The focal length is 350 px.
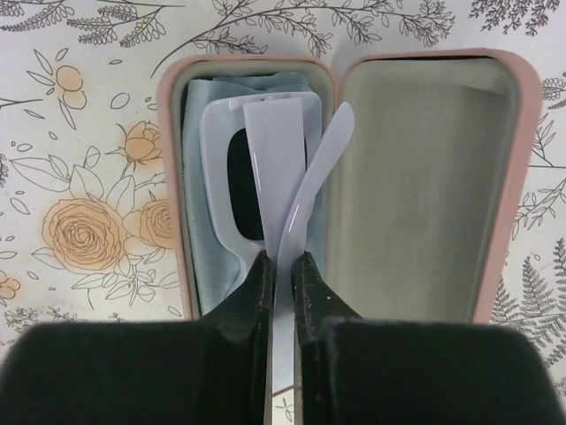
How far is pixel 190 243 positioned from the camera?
0.519 ft

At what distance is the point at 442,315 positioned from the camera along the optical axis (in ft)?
0.532

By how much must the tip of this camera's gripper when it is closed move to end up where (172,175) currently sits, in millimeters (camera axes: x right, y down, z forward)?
(-49, -37, 4)

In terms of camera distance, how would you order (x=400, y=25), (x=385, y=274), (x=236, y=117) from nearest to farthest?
(x=236, y=117) < (x=400, y=25) < (x=385, y=274)

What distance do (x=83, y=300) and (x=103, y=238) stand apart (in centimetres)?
3.9

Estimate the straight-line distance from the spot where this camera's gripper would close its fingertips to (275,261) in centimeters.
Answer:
1.1

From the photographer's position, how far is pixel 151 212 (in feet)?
0.546

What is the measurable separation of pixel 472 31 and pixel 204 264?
0.156 meters

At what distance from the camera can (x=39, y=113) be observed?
148 millimetres

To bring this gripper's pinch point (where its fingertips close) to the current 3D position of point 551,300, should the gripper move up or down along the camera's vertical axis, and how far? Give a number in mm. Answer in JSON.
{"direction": "down", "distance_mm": 31}

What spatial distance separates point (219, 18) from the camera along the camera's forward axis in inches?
5.53

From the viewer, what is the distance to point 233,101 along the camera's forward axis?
121 millimetres

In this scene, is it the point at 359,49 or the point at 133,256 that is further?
the point at 133,256

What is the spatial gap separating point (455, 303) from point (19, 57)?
213 mm

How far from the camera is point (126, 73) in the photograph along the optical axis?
0.145 m

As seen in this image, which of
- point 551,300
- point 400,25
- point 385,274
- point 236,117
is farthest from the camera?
point 551,300

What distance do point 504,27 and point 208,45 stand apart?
0.129 m

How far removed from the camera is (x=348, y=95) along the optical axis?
151 millimetres

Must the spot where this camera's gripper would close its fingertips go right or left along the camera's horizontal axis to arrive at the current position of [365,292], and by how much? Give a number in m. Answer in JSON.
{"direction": "right", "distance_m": 0.043}

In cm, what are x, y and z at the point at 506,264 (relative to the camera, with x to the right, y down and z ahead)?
(12.3, 2.7, 19.2)

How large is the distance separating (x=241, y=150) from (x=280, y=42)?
0.051m

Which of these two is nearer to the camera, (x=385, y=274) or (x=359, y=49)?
(x=359, y=49)

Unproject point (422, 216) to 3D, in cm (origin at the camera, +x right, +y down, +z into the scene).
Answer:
(5.9, 0.0, 15.1)

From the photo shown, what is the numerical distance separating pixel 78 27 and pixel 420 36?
142 millimetres

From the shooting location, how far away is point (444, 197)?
0.144 meters

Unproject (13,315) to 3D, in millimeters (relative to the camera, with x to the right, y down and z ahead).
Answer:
(-144, 52, 181)
